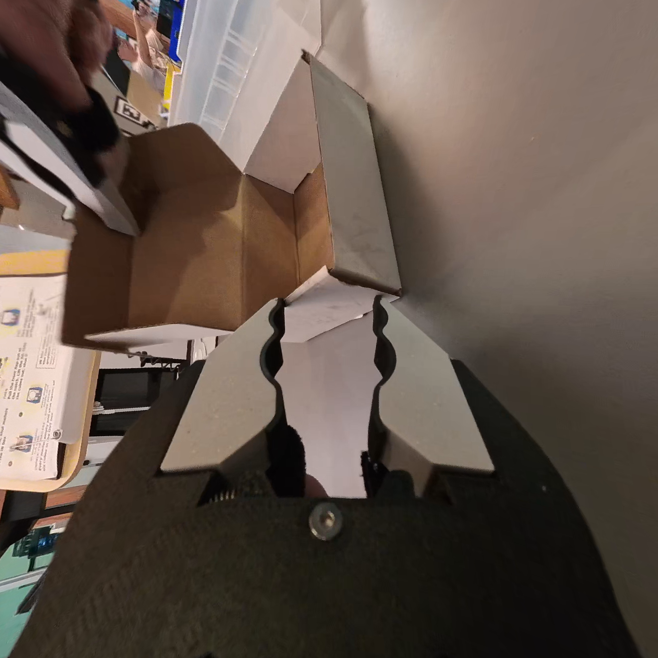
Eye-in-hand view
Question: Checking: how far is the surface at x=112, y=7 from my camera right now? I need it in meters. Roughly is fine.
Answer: 2.94 meters.

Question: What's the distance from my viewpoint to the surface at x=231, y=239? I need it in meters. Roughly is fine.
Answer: 0.23 meters.

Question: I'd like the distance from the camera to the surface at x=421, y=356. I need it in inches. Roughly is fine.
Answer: 4 inches.

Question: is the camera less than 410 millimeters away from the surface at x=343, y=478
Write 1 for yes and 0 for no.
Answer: 1

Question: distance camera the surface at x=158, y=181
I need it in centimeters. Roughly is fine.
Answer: 24 centimeters.

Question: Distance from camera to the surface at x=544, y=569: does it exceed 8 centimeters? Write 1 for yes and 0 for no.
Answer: 0

